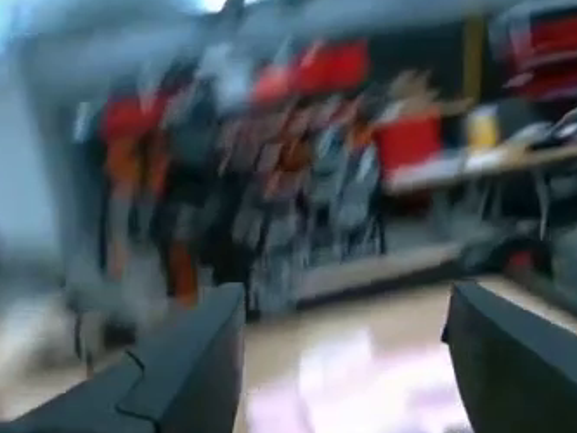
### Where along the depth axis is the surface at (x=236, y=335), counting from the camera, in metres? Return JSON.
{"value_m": 0.09}

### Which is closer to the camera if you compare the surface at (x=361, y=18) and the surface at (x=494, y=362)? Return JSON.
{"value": "surface at (x=494, y=362)"}

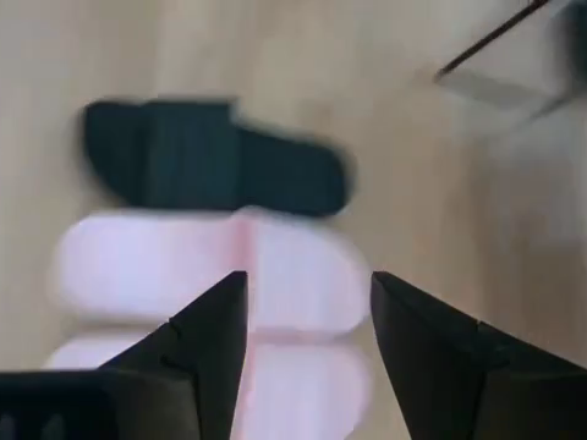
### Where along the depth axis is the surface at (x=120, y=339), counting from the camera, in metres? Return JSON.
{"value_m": 0.28}

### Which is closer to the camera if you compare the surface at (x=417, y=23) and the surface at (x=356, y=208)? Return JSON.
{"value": "surface at (x=356, y=208)"}

